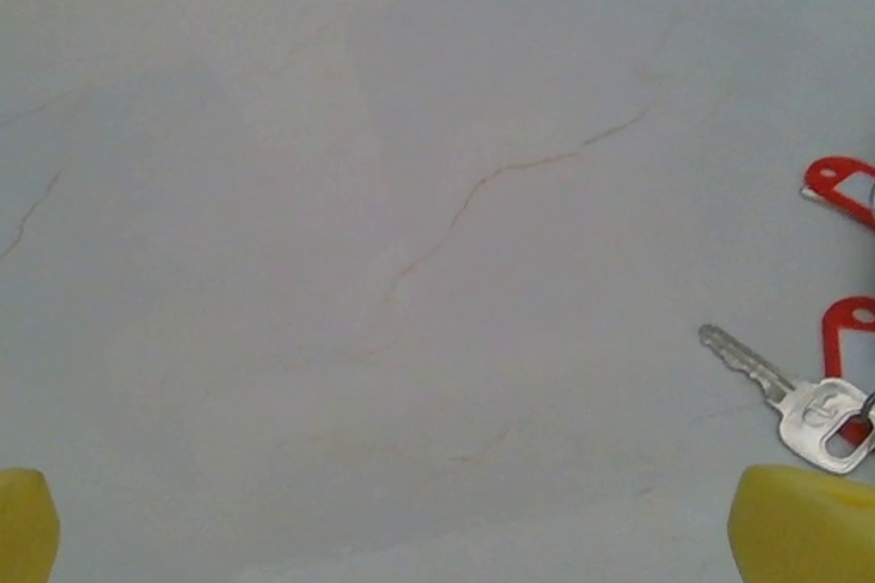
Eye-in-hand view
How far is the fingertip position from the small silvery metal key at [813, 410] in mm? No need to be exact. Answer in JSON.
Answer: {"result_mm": 154}
